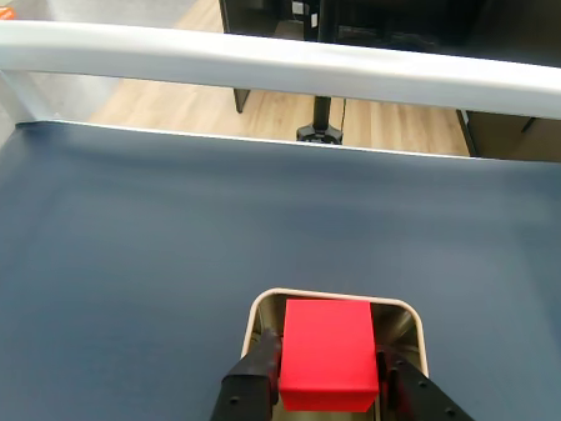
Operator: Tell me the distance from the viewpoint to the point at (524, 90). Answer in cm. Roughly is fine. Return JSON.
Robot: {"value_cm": 26}
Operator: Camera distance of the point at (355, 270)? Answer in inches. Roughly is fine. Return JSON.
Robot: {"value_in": 10}
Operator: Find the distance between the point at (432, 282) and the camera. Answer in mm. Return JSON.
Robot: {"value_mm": 246}
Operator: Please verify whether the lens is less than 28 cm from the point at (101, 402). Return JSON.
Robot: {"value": true}
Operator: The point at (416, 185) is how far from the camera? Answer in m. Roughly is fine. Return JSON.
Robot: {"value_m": 0.31}
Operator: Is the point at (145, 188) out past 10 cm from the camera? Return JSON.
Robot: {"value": true}
